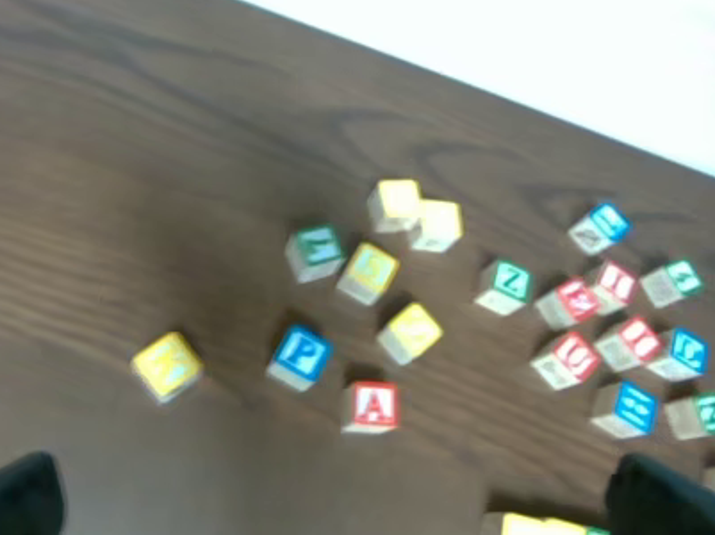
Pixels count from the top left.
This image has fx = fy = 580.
Would the right arm have the shorter reach to the blue-edged cube at (624,409), if arms stood at the photo's left and right edges?
(a) no
(b) yes
-> b
Compared with panning right, does panning the camera left carry less or more chance of the yellow cube at (166,364) blocking the middle of the view?
(a) more
(b) less
-> a
If the image were rotated by 180 degrees, would the yellow cube at (166,364) lie to the right or left of the blue-edged cube at (624,409)?
(a) right
(b) left
-> a
Nudge the blue-faced cube at (304,352) a little leftward in the picture: are the yellow block at (416,329) and the blue-faced cube at (304,352) then closer together or further apart?
(a) further apart
(b) closer together
-> a
If the photo were rotated 90 degrees clockwise, would the yellow block at (416,329) appear above or below the blue-faced cube at (304,352)?
(a) above
(b) below
-> b
